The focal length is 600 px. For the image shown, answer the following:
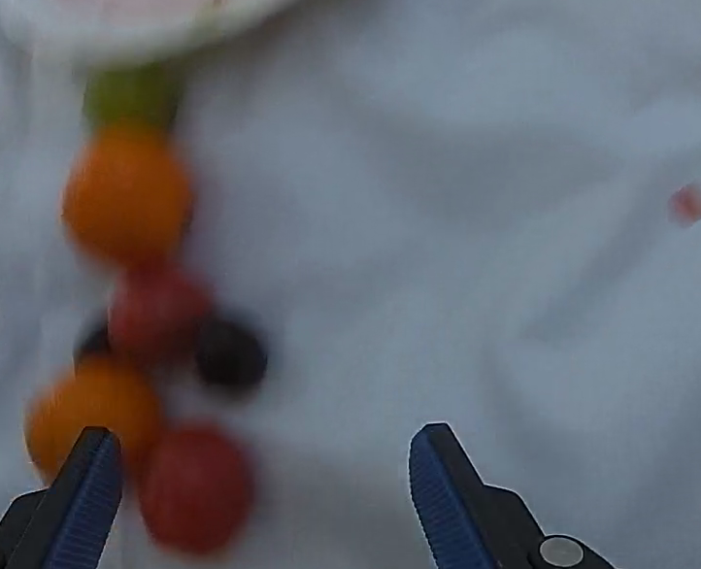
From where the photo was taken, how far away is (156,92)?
181 mm

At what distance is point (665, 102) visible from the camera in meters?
0.149

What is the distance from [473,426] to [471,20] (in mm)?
116

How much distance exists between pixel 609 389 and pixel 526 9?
0.110 meters

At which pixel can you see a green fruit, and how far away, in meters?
(129,96), 0.178 meters

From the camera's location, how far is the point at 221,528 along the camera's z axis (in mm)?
154

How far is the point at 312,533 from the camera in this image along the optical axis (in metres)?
0.155

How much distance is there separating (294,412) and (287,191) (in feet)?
0.212

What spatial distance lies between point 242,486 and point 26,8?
196mm

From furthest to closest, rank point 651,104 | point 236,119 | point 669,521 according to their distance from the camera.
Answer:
1. point 236,119
2. point 651,104
3. point 669,521

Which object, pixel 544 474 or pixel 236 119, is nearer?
pixel 544 474

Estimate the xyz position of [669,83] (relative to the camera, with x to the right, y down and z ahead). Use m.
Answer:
(0.094, -0.057, 0.149)

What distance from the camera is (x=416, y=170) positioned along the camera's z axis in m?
0.166

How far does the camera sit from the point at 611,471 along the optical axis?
0.133 m

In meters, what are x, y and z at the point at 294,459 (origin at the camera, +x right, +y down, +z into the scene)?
(-0.015, 0.049, 0.162)

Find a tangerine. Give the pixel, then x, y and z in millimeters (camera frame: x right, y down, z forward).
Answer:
(126, 193), at (-64, -26, 163)

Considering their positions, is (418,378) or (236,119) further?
(236,119)

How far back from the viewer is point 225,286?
179 mm

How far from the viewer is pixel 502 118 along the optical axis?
0.160 metres

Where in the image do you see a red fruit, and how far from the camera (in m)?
[197,489], 0.151 m
